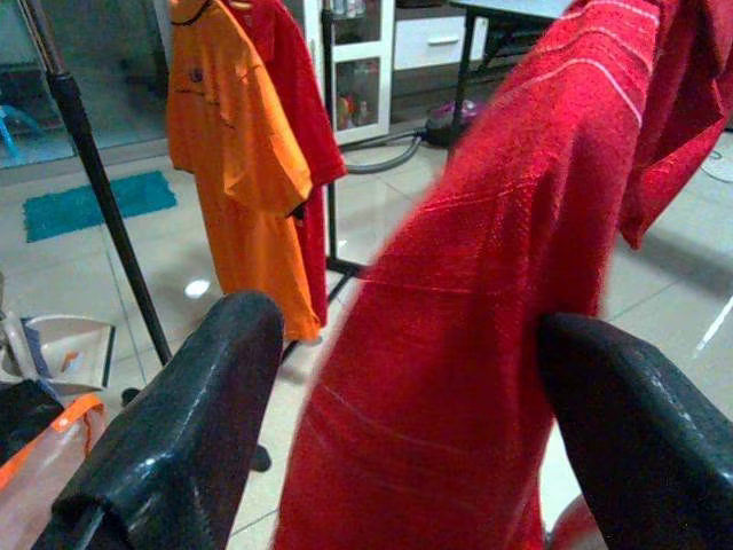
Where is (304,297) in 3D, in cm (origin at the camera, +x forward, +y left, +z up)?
(87.9, 12.4, -4.4)

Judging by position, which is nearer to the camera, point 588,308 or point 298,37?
point 588,308

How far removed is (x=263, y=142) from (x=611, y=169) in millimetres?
662

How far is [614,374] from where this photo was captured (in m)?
0.075

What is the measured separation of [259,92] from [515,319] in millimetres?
680

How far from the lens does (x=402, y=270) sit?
0.104 meters

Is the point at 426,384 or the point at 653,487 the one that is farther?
the point at 426,384

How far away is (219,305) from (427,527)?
0.072 metres

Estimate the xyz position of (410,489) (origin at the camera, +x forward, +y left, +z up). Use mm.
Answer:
(110, -10, -51)

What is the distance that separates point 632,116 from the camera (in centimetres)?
10.6

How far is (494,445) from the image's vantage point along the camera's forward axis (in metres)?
0.102

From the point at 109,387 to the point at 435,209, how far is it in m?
1.056

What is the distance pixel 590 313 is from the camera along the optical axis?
0.337 feet

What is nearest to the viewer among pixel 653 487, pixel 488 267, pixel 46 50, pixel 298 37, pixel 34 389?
pixel 653 487

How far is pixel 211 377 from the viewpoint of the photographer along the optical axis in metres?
0.068

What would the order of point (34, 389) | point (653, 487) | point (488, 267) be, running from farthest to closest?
point (34, 389) > point (488, 267) > point (653, 487)

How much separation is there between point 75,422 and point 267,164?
0.464m

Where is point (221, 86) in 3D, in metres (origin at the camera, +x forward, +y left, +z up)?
(0.710, 0.227, 0.288)

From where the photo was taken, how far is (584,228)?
9.7cm

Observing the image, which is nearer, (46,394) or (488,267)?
(488,267)

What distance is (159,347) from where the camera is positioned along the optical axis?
80.4 cm

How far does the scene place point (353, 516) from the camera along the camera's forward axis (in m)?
0.114

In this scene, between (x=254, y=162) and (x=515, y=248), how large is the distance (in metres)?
0.682
